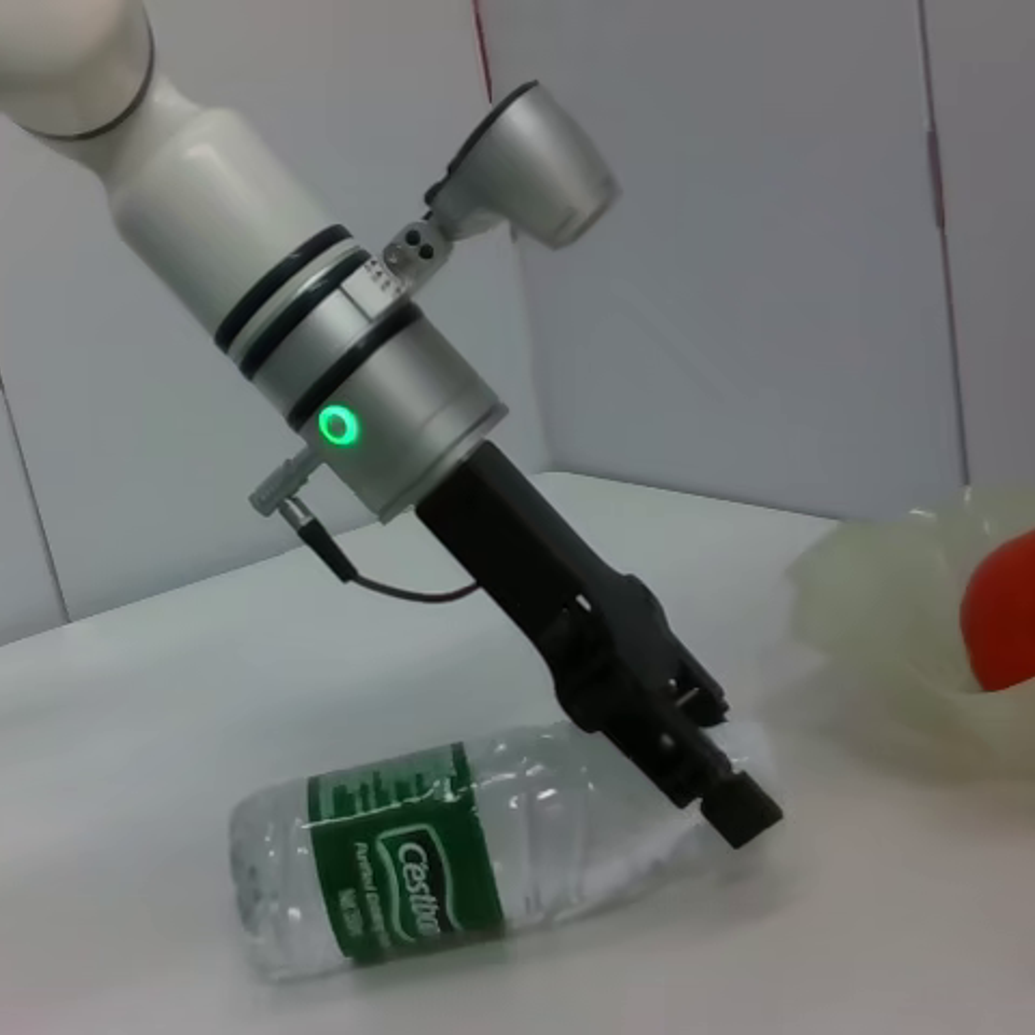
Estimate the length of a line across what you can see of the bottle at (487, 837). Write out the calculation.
Physical size ≈ 14.3 cm
Edges: (237, 896), (663, 797)
Apparent size = √((663 - 237)² + (896 - 797)²) = 437 px
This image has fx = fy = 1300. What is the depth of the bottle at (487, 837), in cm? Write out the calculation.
Depth = focal length × physical size / apparent size = 1300 × 14.3 / 437 = 42.5 cm
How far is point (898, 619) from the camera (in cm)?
55.4
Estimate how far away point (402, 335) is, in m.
0.405
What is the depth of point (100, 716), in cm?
70.6
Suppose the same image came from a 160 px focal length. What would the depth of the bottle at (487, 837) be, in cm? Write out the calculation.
Depth = focal length × physical size / apparent size = 160 × 14.3 / 437 = 5.2 cm
